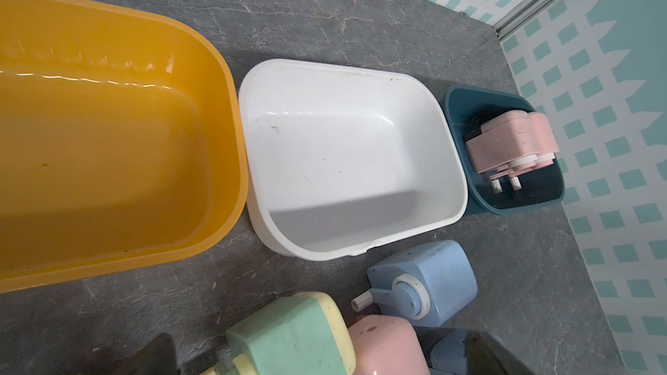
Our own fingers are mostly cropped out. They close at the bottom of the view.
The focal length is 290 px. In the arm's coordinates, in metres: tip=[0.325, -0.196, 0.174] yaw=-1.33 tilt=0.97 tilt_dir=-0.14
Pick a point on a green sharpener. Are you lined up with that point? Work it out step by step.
Green sharpener: pixel (293, 350)
Spot straight below the gripper: (242, 337)
Error right in the picture ≈ 0.028 m
Error up in the picture ≈ -0.007 m
Picture right, in the arm's axes = (cos(yaw), sin(yaw)) = (cos(-1.33), sin(-1.33)) = (0.238, -0.971)
Picture up, in the arm's axes = (-sin(yaw), cos(yaw)) = (0.971, 0.238)
Move = error right × picture right + error up × picture up = 0.028 × (0.238, -0.971) + (-0.007) × (0.971, 0.238) = (0.000, -0.029) m
Target = tip + move = (0.325, -0.196) + (0.000, -0.029) = (0.325, -0.225) m
Distance to move = √(0.000² + (-0.029)²) = 0.029 m
Lined up (within 0.02 m)? 0.029 ≥ 0.02, so no
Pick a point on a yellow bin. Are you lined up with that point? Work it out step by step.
Yellow bin: pixel (229, 106)
Spot straight below the gripper: (242, 337)
Error right in the picture ≈ -0.023 m
Error up in the picture ≈ 0.145 m
Picture right, in the arm's axes = (cos(yaw), sin(yaw)) = (cos(-1.33), sin(-1.33)) = (0.238, -0.971)
Picture up, in the arm's axes = (-sin(yaw), cos(yaw)) = (0.971, 0.238)
Move = error right × picture right + error up × picture up = -0.023 × (0.238, -0.971) + 0.145 × (0.971, 0.238) = (0.135, 0.057) m
Target = tip + move = (0.325, -0.196) + (0.135, 0.057) = (0.460, -0.139) m
Distance to move = √(0.135² + 0.057²) = 0.147 m
Lined up (within 0.02 m)? 0.147 ≥ 0.02, so no
